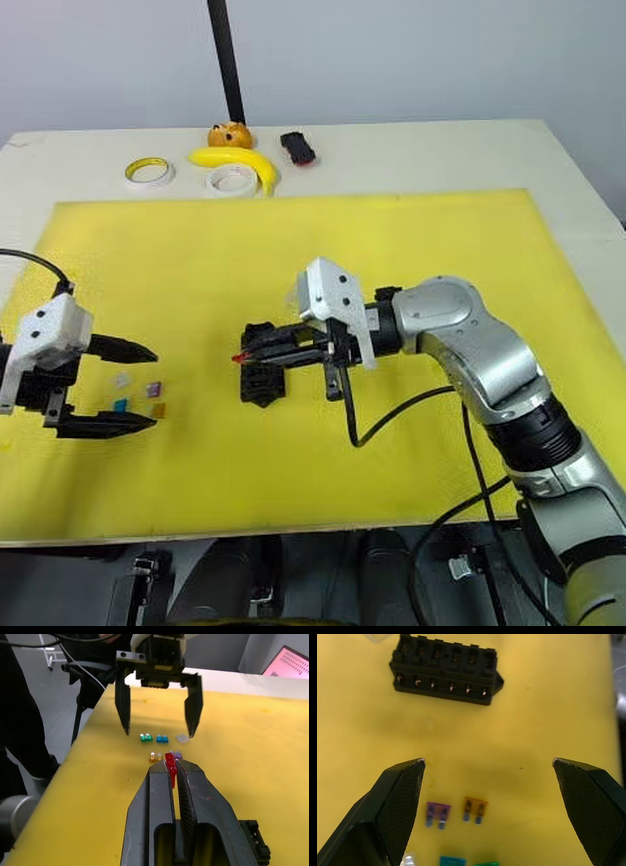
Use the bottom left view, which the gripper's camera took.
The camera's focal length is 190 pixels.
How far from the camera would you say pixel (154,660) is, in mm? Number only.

203

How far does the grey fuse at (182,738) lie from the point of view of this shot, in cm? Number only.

31.6

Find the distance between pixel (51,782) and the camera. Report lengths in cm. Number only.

23.2

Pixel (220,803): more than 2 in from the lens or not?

Yes

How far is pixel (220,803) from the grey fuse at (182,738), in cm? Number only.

25.3

